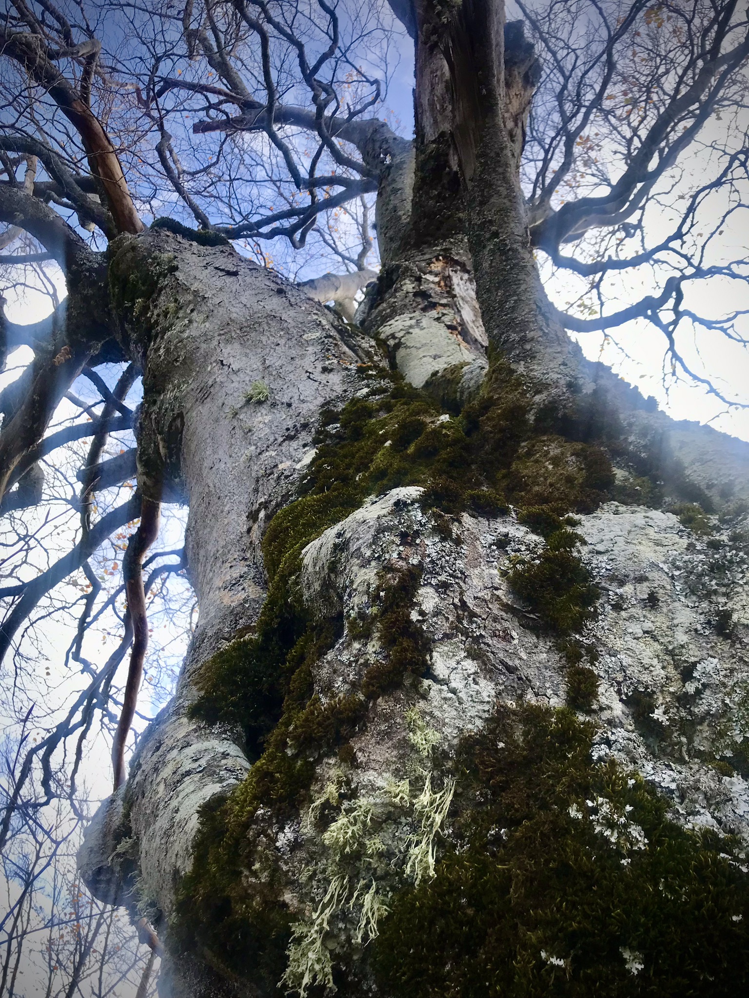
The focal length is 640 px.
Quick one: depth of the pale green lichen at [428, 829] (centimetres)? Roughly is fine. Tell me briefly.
About 46 centimeters from the camera.
